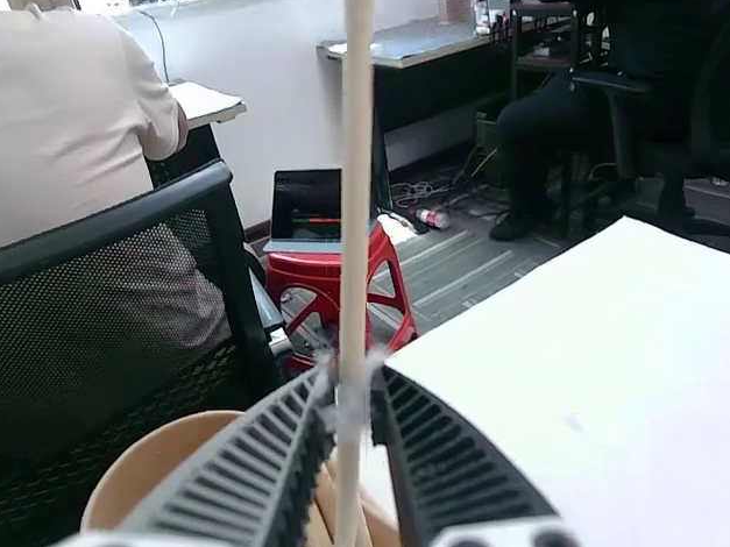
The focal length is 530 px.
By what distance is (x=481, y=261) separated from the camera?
1.568 meters

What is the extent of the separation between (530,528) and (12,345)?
510 mm

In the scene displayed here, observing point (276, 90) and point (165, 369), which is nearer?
point (165, 369)

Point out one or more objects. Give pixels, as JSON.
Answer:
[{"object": "paper cup", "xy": [149, 477]}, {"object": "single wooden chopstick", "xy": [354, 206]}, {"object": "red stool", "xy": [318, 276]}, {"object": "mesh chair", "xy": [120, 297]}]

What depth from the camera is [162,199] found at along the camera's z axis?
0.454 metres

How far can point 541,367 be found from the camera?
15.28 inches

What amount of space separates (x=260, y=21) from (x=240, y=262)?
1278 millimetres

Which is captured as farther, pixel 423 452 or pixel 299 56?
pixel 299 56

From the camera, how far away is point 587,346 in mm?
397

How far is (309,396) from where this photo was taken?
0.111 m

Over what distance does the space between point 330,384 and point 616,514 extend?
0.868ft

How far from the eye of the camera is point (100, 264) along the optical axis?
46.4 cm

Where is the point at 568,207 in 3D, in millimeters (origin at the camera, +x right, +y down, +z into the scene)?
(602, -194, 1580)

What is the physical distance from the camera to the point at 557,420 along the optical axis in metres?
0.354

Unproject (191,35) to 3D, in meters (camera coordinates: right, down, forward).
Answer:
(-0.493, -0.676, 1.494)

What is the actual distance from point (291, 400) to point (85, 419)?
519mm

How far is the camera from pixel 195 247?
0.509m

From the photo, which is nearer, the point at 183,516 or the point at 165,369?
the point at 183,516
